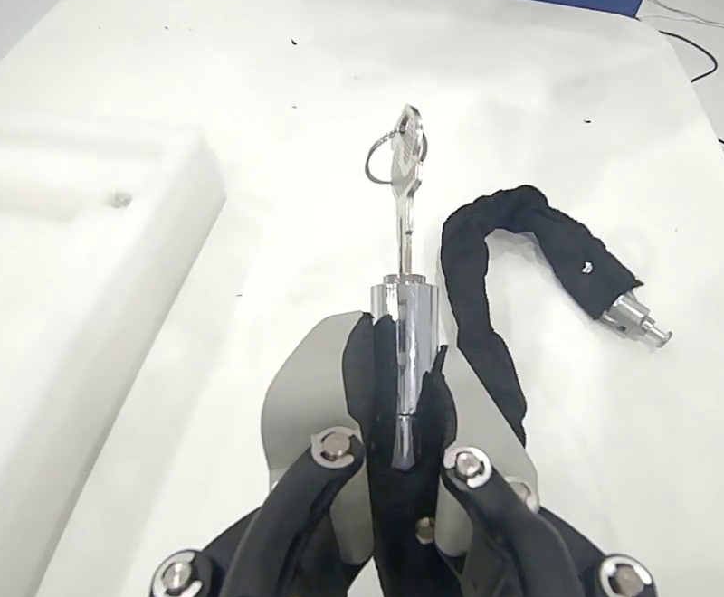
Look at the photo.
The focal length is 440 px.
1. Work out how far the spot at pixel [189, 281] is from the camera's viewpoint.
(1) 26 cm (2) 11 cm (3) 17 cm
1
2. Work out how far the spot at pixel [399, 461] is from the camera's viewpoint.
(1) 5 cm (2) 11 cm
2
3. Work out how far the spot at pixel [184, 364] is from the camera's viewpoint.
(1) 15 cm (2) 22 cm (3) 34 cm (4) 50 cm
2
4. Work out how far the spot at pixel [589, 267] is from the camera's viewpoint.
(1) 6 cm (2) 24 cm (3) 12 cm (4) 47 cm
2
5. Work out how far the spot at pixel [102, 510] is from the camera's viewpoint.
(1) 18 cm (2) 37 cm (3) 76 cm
1
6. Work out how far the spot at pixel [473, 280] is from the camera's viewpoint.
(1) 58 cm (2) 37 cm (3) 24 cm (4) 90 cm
3
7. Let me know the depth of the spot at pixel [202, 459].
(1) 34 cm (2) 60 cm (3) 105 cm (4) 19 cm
4
